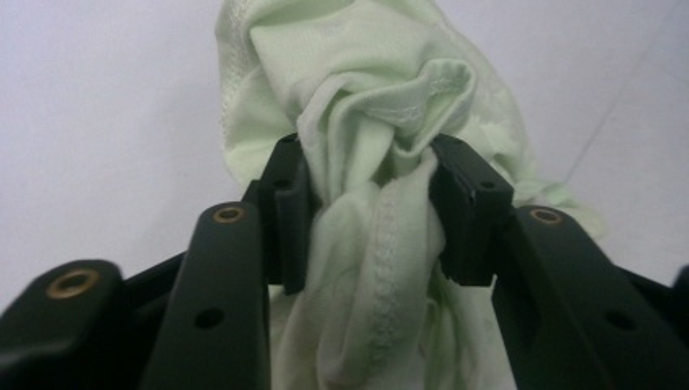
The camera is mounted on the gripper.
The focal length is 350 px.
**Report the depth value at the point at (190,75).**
Approximately 6.2 inches.

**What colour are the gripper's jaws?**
The gripper's jaws are black.

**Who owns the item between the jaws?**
I can't tell from the photo who owns it.

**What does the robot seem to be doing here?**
Gripping a piece of fabric

